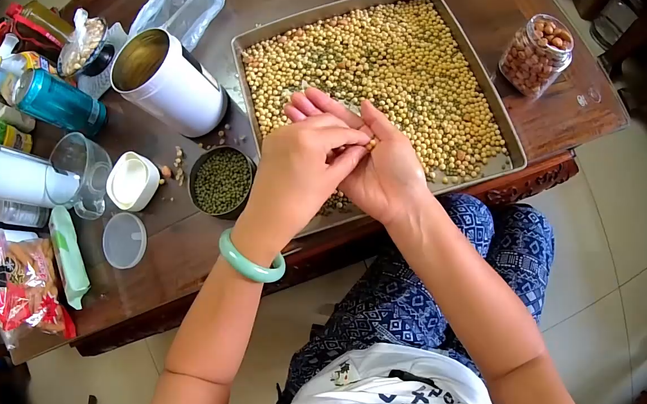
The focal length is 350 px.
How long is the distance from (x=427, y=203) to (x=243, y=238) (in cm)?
16.8

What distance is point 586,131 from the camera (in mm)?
364

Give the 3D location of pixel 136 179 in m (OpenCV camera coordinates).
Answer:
(-0.257, -0.039, 0.426)

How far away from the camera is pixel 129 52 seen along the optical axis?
31.7 cm

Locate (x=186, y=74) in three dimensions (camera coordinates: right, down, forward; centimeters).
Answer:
(-14.3, -14.0, 33.0)

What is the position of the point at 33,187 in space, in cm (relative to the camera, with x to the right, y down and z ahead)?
(-43.4, -4.4, 38.3)

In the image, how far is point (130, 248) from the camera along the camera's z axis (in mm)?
407

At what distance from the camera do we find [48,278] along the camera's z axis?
38.9cm

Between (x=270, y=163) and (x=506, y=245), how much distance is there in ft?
1.235

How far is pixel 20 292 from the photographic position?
0.346 meters

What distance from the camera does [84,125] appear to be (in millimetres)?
426

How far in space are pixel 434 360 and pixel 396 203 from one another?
0.767 feet

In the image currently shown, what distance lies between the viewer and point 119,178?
42.3cm

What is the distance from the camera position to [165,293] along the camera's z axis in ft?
1.335

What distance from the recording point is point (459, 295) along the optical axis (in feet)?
0.998

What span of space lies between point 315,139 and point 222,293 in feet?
0.522
